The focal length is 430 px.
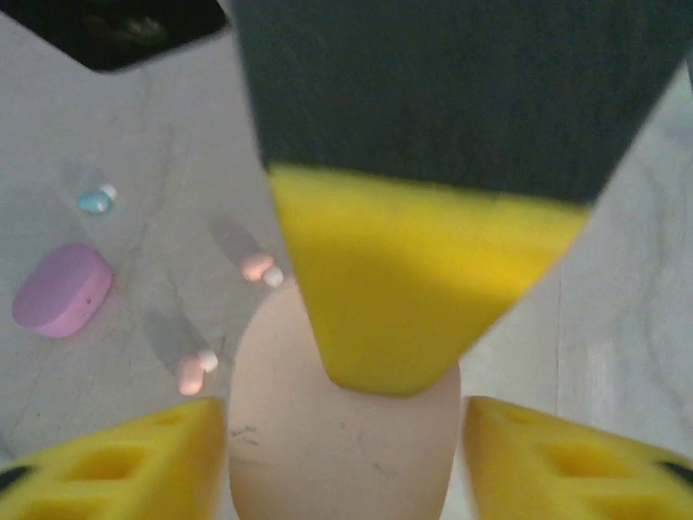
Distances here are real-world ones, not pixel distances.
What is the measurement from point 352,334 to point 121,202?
308 mm

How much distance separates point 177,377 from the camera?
0.24m

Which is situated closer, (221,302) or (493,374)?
(493,374)

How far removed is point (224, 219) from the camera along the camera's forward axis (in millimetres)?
297

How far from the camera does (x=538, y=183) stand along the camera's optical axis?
0.04m

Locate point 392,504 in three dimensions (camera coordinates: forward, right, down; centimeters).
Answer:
(6.7, 0.8, 3.9)

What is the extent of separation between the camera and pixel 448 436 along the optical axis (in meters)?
0.07

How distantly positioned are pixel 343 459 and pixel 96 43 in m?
0.12

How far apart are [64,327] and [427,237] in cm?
27.4

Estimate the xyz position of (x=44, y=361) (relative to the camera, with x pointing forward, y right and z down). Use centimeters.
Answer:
(25.8, -18.1, 6.1)

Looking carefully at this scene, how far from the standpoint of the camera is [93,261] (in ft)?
0.86

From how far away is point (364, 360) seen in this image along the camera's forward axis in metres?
0.07

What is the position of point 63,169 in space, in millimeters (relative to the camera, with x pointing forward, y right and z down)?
(338, -223, -74)

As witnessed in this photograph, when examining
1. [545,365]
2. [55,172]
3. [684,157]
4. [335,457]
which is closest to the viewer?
[335,457]

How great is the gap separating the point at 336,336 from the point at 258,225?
239 mm

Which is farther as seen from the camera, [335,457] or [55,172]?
[55,172]

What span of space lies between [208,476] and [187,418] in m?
0.01

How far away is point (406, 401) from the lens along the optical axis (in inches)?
2.75

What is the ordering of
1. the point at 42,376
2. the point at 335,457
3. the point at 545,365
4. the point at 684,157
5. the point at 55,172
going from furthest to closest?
1. the point at 55,172
2. the point at 684,157
3. the point at 42,376
4. the point at 545,365
5. the point at 335,457

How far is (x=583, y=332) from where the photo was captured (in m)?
0.23

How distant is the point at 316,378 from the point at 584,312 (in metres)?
0.22

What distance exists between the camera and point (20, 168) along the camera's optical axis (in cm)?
34.4

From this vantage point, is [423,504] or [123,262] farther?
[123,262]
